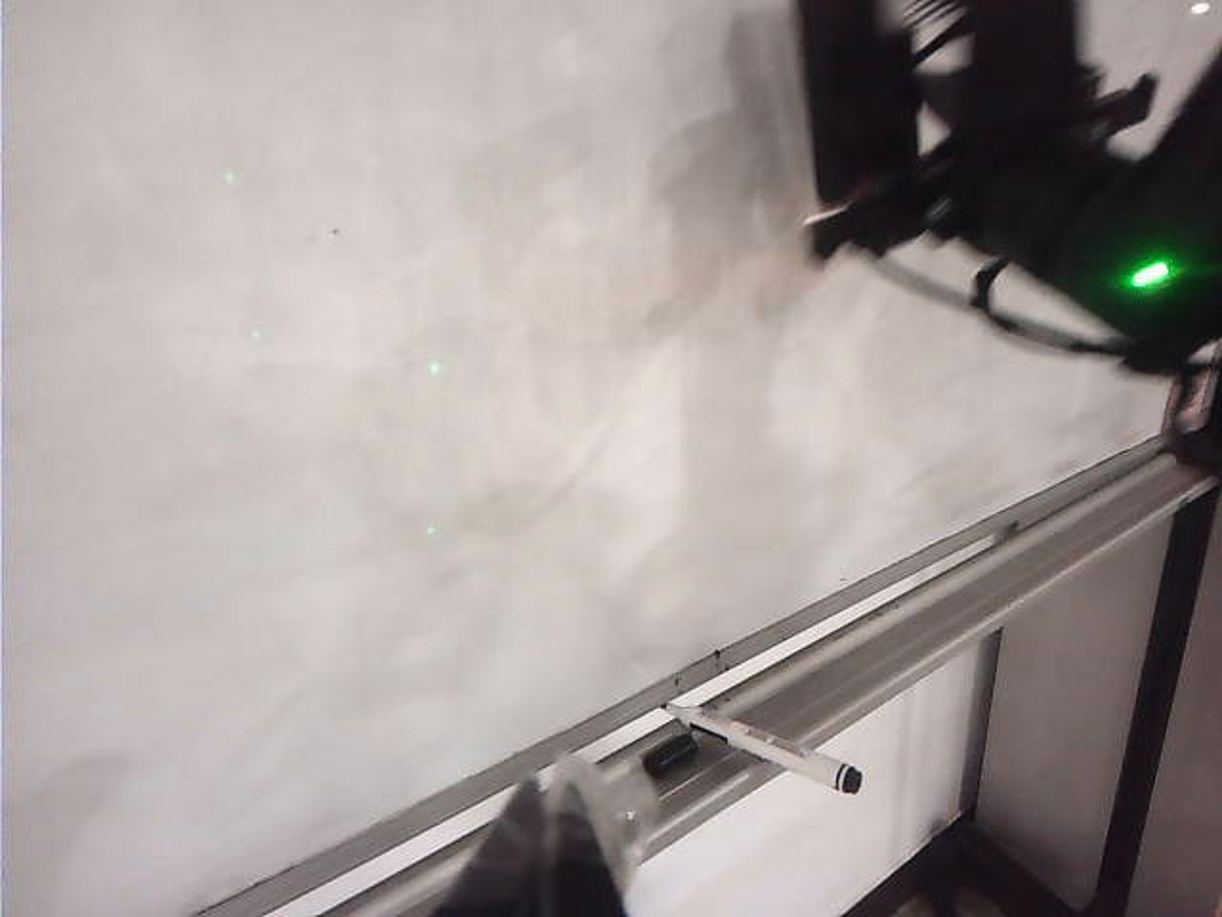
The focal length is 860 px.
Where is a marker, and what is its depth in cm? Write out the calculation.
Location: (764, 742)
Endpoints: (666, 704), (862, 786)
Size in pixels = sqrt((862 - 666)^2 + (786 - 704)^2) = 212 px
Real size ≈ 12.6 cm
Depth = focal length * real size / size in pixels = 860 * 12.6 / 212 = 51.1 cm
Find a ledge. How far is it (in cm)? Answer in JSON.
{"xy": [917, 621], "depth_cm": 67.4}
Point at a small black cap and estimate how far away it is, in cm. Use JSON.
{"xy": [669, 753], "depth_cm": 53.2}
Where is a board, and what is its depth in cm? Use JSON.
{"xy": [382, 383], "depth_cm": 37.3}
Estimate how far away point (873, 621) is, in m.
0.673
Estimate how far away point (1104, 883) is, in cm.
138.2
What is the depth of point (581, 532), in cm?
47.1
